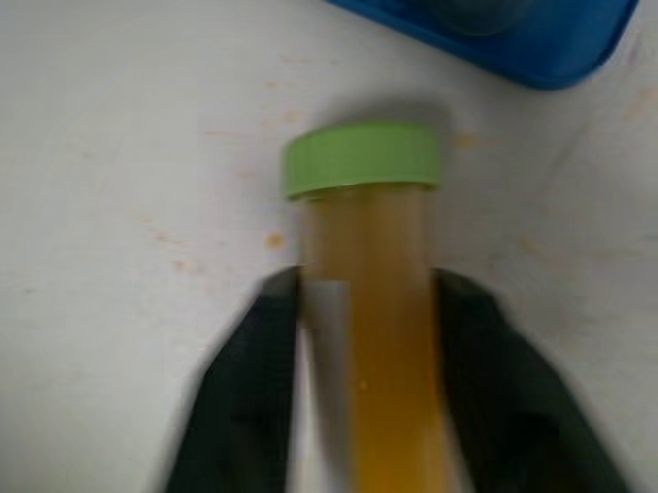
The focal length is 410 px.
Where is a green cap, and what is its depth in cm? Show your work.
Position in the image: (362, 159)
Edge pixels: (282, 164), (437, 152)
Apparent size = √((437 − 282)² + (164 − 152)²) = 155 px
Physical size ≈ 3.4 cm
Distance = focal length × physical size / apparent size = 410 × 3.4 / 155 = 9.0 cm
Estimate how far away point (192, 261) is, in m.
0.126
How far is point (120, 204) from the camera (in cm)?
12.8
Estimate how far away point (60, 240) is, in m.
0.131
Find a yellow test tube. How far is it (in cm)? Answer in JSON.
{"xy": [384, 340], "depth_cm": 8.1}
